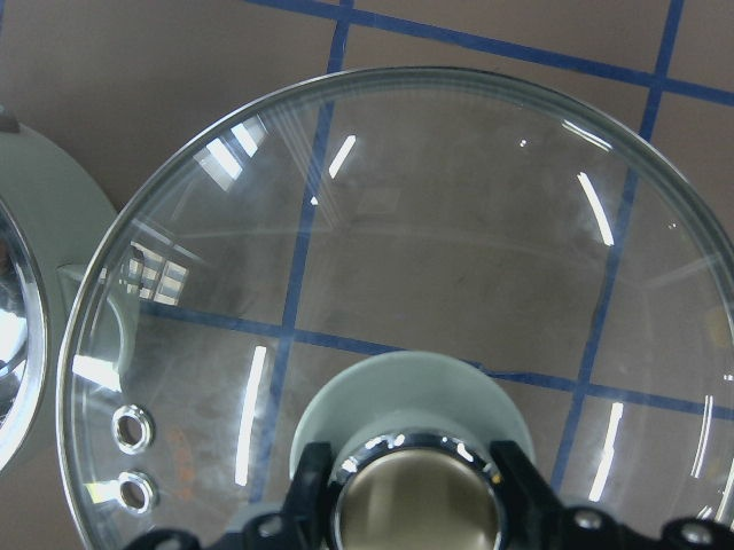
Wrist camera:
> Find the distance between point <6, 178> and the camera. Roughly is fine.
27 cm
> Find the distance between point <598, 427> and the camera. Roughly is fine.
40 cm
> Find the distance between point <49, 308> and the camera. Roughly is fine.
27 cm
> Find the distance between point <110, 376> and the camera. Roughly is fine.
21 cm
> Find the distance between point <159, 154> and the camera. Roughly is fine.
39 cm
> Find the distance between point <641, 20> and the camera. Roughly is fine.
38 cm
